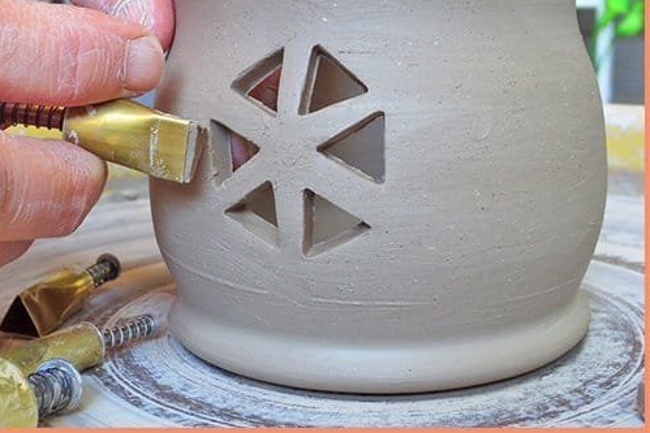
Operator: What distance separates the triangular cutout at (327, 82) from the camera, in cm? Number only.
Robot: 33.9
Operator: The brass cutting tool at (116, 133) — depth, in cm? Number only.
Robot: 32.4
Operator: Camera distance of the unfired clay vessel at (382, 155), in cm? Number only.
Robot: 32.9
